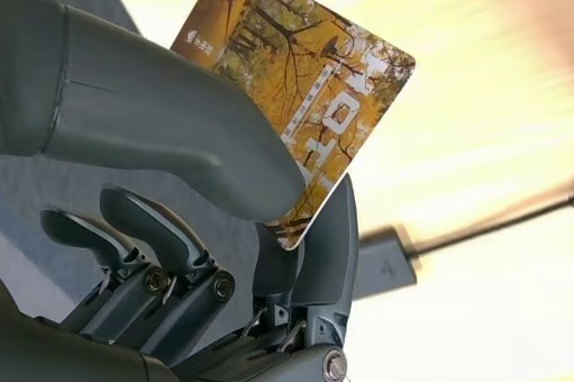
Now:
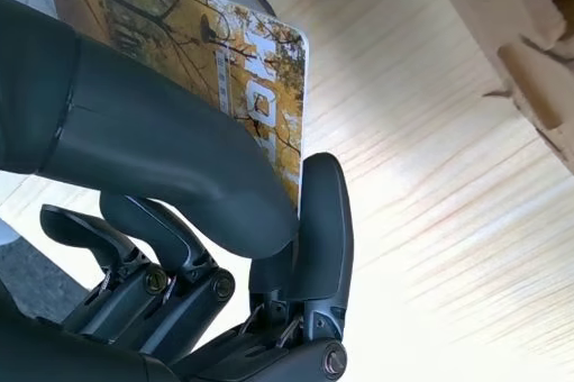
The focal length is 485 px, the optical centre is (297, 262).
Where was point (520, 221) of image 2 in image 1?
out of view
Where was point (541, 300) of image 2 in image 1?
[479, 45]
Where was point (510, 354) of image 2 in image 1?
[441, 99]
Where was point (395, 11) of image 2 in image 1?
out of view
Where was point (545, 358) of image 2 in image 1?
[467, 111]
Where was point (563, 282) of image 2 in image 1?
[501, 28]
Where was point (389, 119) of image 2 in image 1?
out of view
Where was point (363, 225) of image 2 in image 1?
out of view
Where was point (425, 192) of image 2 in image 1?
out of view
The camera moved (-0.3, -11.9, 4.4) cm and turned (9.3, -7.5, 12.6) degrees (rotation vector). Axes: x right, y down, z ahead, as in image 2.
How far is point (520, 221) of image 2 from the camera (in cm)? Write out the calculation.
Same point in image 1: out of view, so can't triangulate
Depth by eye: about 20.7 cm
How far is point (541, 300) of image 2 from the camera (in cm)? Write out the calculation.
Same point in image 1: (479, 45)
Lens distortion: small
Corrected for the turn = (479, 45) rotated by (-9.3, 7.5, -12.6) degrees = (497, 85)
Shift in y = 85 - 300 = -215 px
Pixels from centre = 85 - 262 = -177 px
Depth = (focal length * move down - pixels from centre * move ahead) / shift = (485 * (-11.9) - (-177) * 4.4) / (-215) = (-5771.5 - (-778.8)) / (-215) = -4992.7 / (-215) = 23.2 cm
